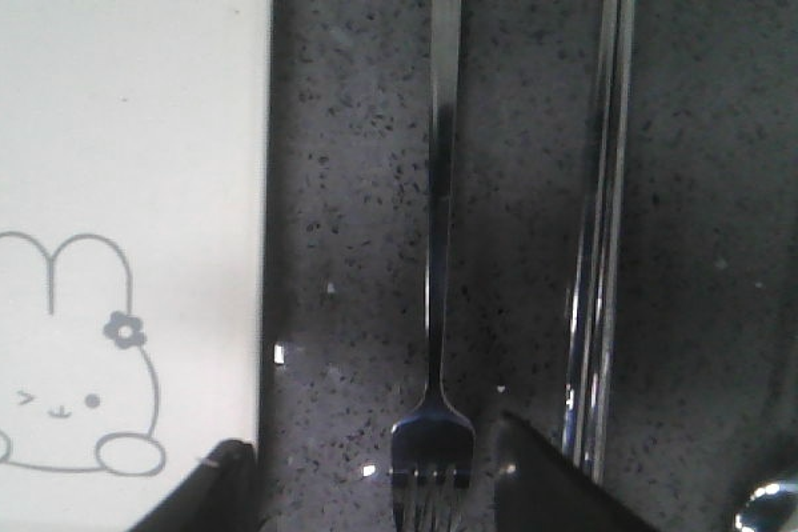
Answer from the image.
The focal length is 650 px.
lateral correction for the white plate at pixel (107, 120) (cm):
7.5 left
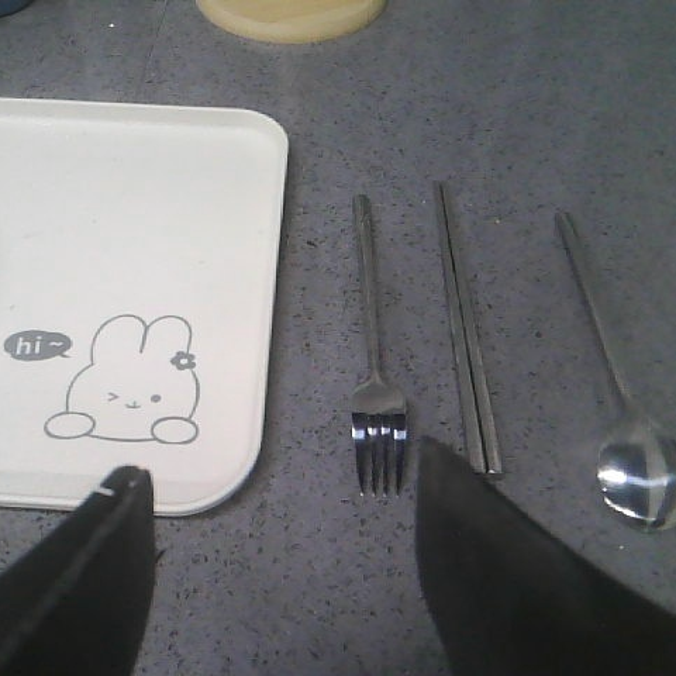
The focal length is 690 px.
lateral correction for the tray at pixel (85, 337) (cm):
9.7 left
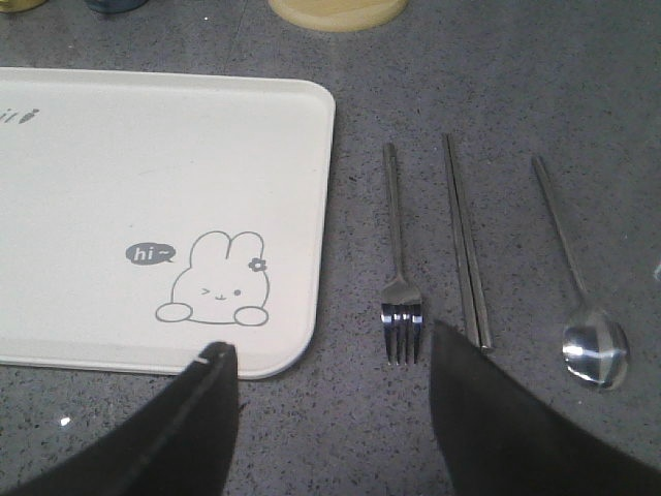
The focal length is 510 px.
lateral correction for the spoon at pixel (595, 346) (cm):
14.6 right
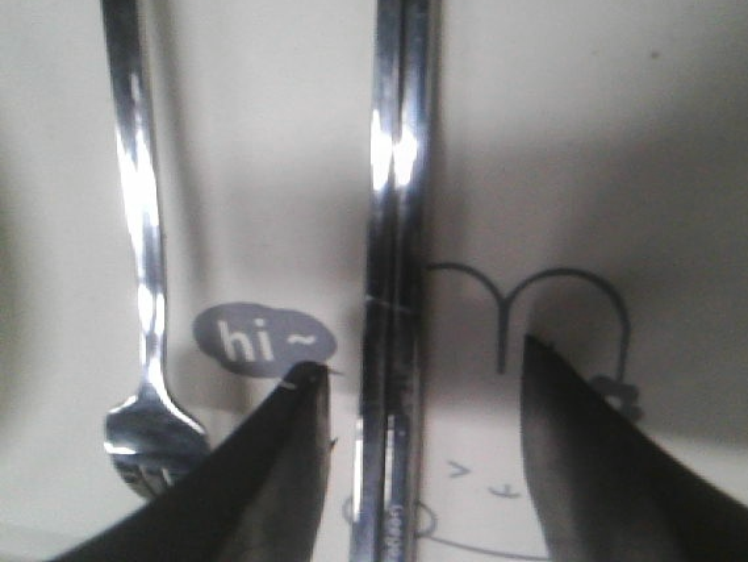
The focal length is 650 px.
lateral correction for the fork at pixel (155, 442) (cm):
5.7 left
